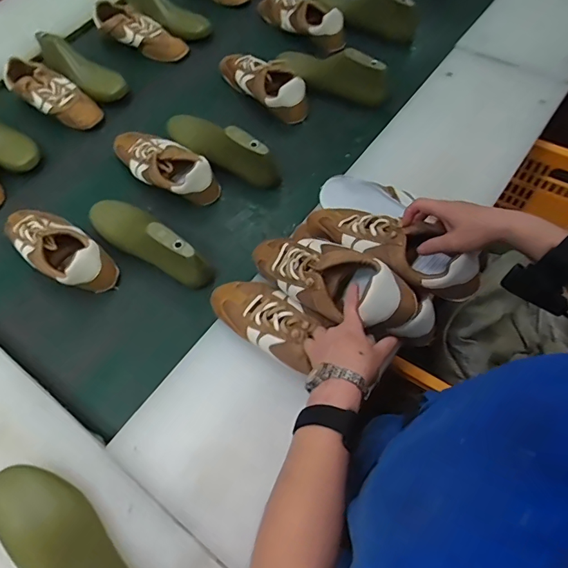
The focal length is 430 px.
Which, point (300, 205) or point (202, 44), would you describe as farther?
point (202, 44)

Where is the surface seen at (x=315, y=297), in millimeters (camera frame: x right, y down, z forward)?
(40, 18, 548)

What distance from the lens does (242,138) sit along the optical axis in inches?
30.04

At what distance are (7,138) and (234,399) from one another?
28.39 inches

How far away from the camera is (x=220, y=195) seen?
2.686 feet

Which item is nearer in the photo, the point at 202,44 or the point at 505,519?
the point at 505,519

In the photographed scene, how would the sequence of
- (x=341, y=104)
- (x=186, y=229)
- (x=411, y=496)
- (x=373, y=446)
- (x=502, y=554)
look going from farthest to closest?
(x=341, y=104) → (x=186, y=229) → (x=373, y=446) → (x=411, y=496) → (x=502, y=554)

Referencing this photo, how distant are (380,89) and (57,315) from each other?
29.27 inches

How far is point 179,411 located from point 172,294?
0.670ft

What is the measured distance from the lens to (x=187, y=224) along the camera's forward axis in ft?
2.637

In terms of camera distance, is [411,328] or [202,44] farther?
[202,44]

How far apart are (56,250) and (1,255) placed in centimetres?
13.9

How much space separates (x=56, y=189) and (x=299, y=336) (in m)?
0.599

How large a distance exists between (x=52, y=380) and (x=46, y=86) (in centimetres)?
65.8

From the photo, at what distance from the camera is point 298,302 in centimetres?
59.2

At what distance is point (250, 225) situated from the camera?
2.594 ft

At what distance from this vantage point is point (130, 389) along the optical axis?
66.4 cm

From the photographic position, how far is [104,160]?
84.5 cm

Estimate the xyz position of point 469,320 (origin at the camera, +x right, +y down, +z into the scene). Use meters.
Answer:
(0.311, 0.061, 0.724)

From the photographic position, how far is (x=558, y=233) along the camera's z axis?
452mm

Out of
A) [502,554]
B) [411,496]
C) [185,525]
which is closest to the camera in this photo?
[502,554]

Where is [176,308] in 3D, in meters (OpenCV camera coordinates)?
(-0.178, 0.041, 0.713)

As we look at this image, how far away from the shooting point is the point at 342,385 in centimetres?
41.9
